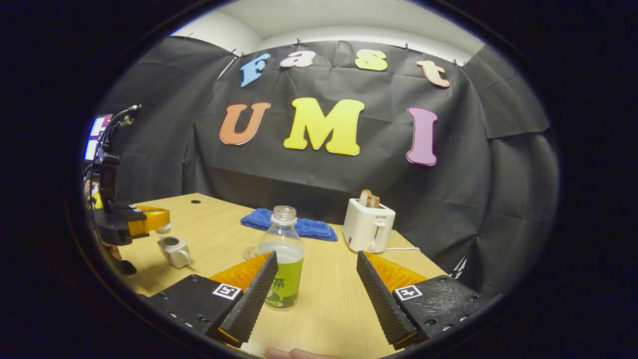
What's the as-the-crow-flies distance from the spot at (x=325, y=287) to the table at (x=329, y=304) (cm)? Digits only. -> 5.6
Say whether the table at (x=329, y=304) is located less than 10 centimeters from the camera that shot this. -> no
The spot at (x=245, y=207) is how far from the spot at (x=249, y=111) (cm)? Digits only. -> 63.8
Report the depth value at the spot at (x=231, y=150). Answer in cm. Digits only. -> 81.4
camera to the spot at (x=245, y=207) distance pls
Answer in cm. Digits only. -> 78.2
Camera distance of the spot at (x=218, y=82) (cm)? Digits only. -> 88.6
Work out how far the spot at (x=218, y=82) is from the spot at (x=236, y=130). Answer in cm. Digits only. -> 73.3
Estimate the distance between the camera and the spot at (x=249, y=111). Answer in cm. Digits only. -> 80.8
